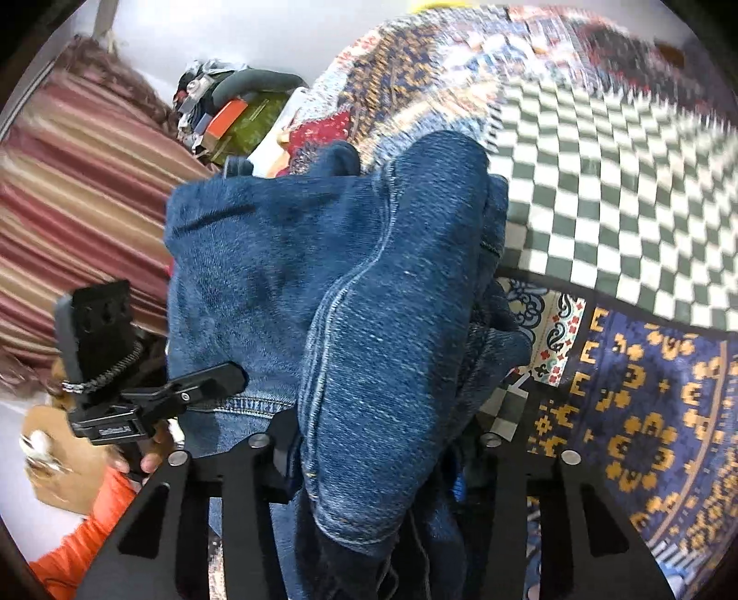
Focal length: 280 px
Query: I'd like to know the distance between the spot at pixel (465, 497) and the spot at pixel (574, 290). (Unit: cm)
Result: 10.9 cm
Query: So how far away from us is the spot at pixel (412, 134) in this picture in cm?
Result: 19.1 cm
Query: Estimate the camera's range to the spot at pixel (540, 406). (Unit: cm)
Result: 11.0 cm
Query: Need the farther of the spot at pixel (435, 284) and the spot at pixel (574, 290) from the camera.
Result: The spot at pixel (574, 290)
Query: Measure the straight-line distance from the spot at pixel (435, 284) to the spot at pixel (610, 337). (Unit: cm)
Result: 10.2 cm
